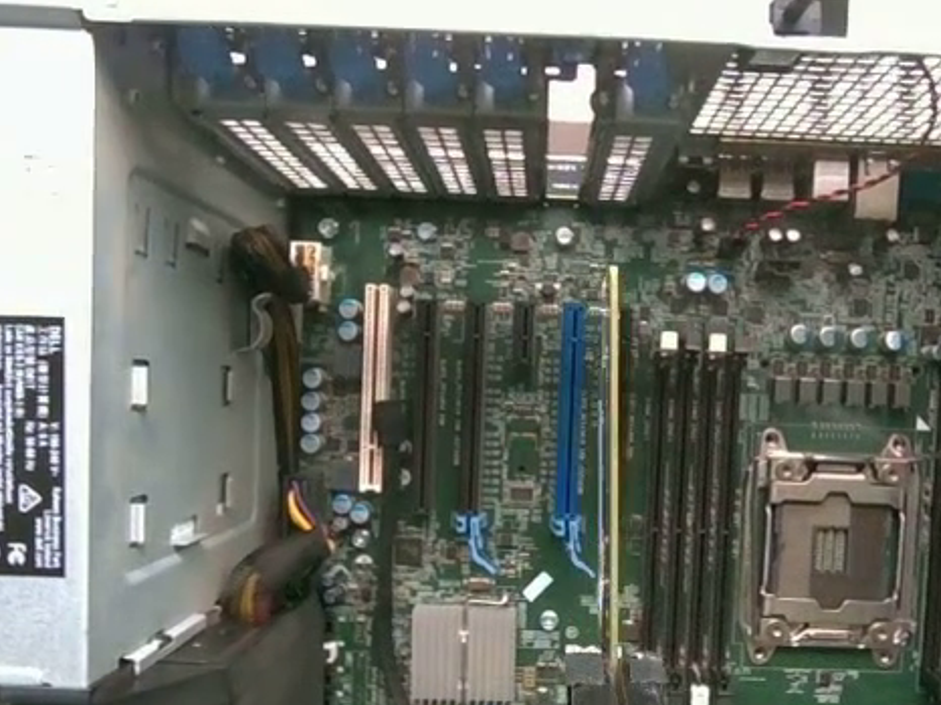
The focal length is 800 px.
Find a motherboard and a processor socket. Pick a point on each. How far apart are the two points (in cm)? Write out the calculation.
Motherboard: at (707, 437), depth ≈ 34.2 cm
Processor socket: at (828, 546), depth ≈ 34.4 cm
Gap in the image plane ≈ 7.1 cm
Depth gap = 34.4 - 34.2 = 0.2 cm
Total distance = √(gap in the image plane² + depth gap²) = √(7.1² + 0.2²) = 7.1 cm
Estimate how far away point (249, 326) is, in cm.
30.0
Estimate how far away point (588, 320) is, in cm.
34.1
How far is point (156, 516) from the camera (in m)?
0.23
